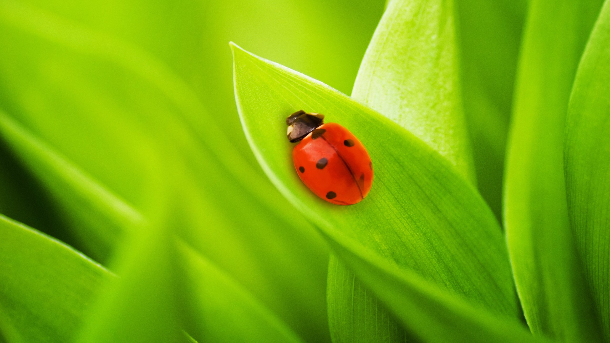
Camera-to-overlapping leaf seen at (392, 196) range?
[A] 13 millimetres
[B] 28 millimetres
B
